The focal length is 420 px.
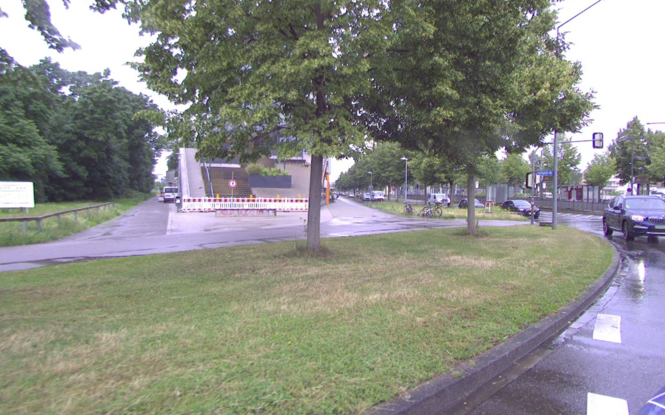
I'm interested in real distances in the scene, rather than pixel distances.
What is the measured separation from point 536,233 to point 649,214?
3.85 m

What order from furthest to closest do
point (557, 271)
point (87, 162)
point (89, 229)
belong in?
point (87, 162), point (89, 229), point (557, 271)

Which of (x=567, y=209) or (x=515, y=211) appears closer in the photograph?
(x=515, y=211)

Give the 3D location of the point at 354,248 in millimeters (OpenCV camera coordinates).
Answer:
(632, 1166, 12459)

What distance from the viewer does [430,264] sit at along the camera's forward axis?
935cm

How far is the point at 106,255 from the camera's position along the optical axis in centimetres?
1013

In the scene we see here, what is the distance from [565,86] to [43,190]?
4360 cm

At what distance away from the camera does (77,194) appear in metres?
50.3

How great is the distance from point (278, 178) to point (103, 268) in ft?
102

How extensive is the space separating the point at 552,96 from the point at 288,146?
9.22 m

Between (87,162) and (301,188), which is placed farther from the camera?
(87,162)

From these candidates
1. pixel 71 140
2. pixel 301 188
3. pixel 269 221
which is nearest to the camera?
pixel 269 221

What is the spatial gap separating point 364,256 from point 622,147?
70.2 m

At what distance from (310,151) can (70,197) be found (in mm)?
49574

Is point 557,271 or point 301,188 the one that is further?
point 301,188

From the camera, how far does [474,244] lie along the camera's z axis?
13665 millimetres

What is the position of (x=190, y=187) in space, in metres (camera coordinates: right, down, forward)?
(-12.35, -1.67, 36.29)

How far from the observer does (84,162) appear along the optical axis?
5035cm

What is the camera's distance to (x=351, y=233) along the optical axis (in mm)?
16927

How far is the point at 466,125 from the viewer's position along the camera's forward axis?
1036 centimetres

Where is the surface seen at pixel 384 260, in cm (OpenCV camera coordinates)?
(127, 125, 1033)

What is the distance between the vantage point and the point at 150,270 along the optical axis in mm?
8378

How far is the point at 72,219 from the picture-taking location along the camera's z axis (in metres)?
17.0
